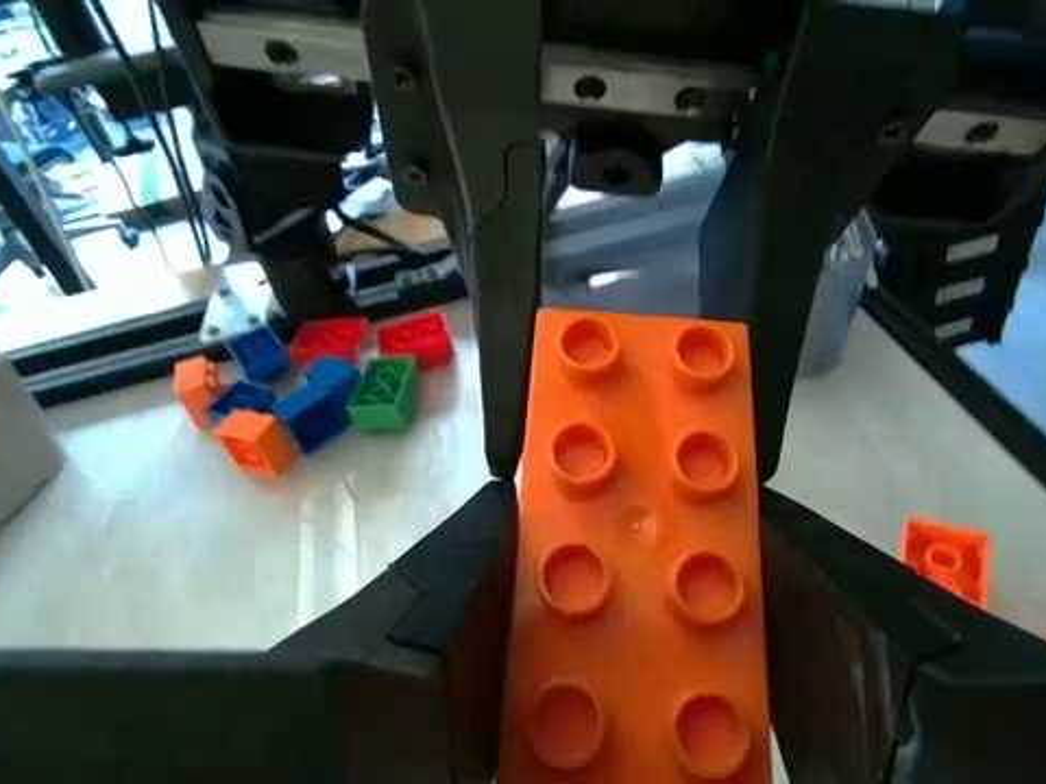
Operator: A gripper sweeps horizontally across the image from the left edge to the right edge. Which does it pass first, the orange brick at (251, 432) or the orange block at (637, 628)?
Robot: the orange brick
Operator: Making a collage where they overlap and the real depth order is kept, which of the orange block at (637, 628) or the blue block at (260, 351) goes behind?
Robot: the blue block
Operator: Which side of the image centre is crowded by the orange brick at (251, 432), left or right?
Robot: left
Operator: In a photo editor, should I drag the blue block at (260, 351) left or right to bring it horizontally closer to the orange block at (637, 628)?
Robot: right
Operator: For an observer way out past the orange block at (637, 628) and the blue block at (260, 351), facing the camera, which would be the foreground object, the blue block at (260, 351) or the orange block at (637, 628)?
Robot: the blue block
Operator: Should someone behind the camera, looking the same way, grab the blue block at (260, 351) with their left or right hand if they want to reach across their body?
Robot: right
